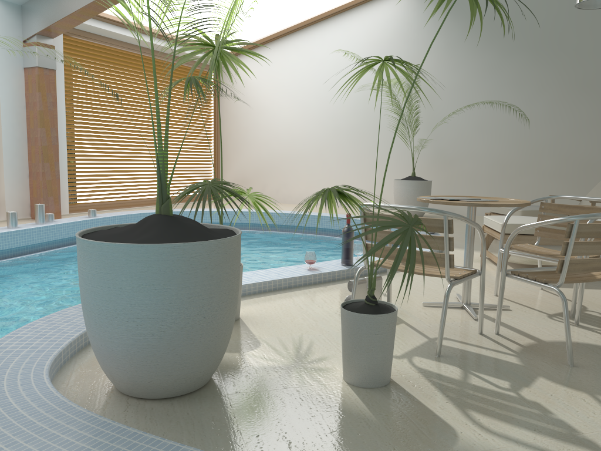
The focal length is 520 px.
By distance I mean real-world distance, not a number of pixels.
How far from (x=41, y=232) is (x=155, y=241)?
5.24 metres

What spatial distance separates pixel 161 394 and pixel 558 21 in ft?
29.9

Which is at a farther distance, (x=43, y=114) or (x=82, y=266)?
(x=43, y=114)

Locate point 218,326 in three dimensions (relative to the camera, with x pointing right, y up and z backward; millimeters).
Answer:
(-322, -398, -2046)

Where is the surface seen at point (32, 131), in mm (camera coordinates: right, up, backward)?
(-3894, 1369, -7564)

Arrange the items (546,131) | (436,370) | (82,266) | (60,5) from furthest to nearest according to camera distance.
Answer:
(546,131) > (60,5) > (436,370) > (82,266)

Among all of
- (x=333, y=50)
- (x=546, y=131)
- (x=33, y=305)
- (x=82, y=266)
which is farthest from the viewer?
(x=333, y=50)

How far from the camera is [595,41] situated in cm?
841

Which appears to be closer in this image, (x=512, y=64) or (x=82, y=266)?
(x=82, y=266)

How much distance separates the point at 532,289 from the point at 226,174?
8964mm

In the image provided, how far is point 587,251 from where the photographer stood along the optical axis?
2555 mm

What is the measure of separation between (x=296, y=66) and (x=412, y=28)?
8.31ft

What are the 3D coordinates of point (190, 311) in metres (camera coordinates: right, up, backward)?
(-0.41, -0.32, -1.93)

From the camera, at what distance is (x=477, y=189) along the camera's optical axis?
9.50m

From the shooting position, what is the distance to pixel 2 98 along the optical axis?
23.8ft

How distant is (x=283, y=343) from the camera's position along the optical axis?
2.72 meters

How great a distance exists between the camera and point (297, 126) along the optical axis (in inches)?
437

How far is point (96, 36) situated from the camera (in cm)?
884

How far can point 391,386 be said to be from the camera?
222 centimetres

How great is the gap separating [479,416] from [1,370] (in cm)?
190

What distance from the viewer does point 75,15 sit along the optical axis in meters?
7.02

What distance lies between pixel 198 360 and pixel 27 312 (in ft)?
8.69

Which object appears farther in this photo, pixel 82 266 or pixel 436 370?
pixel 436 370
